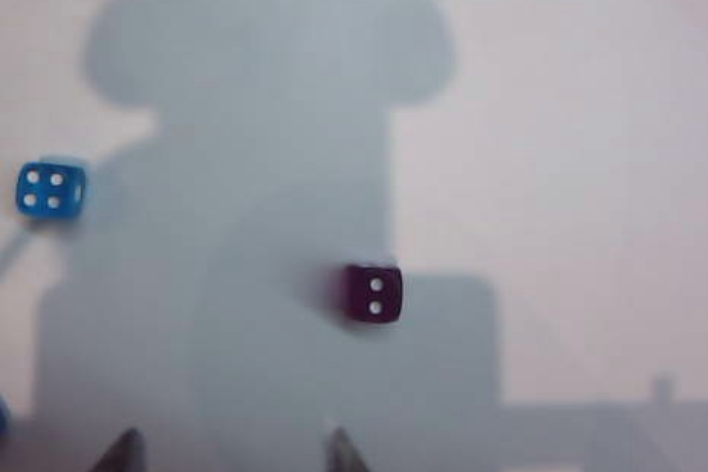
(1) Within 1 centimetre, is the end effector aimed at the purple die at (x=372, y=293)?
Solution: No.
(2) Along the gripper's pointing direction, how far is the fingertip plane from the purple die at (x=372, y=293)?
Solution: 4.9 centimetres.
